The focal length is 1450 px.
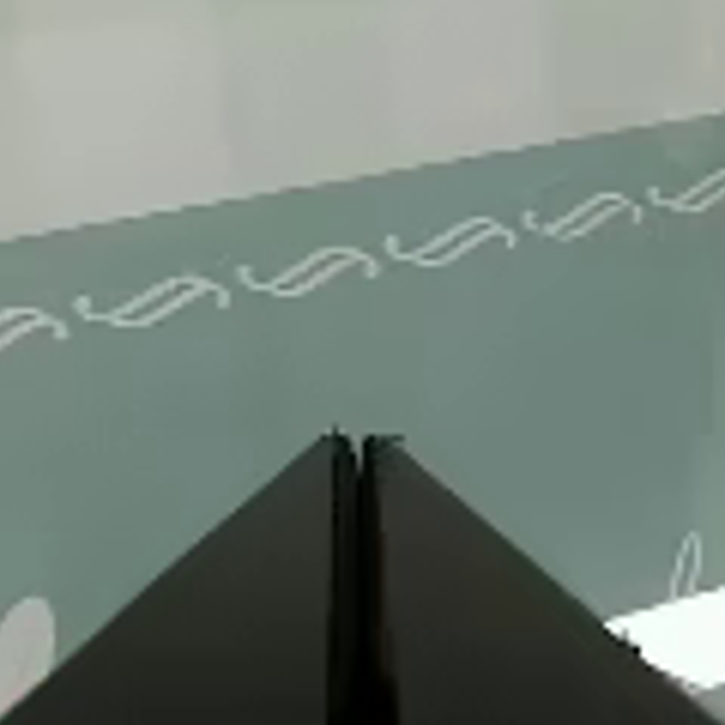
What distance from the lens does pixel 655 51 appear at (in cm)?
34.2

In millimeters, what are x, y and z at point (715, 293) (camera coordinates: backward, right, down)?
(-364, 89, -17)

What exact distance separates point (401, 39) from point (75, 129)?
7.5 cm

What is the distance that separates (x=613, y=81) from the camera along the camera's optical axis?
339mm

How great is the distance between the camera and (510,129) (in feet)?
1.086

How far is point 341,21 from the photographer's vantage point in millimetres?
308

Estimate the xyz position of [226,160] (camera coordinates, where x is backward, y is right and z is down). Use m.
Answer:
(-0.305, -0.029, -0.043)

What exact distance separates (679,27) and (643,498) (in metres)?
0.117

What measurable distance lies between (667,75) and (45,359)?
0.161 m

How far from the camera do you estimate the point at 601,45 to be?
0.336 metres

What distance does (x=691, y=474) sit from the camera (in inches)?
14.64

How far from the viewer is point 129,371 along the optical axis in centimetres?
30.7

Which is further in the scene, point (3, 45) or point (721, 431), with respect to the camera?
point (721, 431)

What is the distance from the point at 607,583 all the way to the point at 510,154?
0.113 metres

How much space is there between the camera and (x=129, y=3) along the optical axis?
289mm

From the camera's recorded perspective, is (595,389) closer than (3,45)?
No

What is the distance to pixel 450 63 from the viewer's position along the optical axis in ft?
1.052

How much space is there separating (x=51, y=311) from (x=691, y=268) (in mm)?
159

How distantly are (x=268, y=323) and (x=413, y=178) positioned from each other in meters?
0.046

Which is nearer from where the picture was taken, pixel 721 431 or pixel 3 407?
pixel 3 407

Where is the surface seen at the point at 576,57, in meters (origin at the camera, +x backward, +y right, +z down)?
(-0.334, 0.050, -0.071)
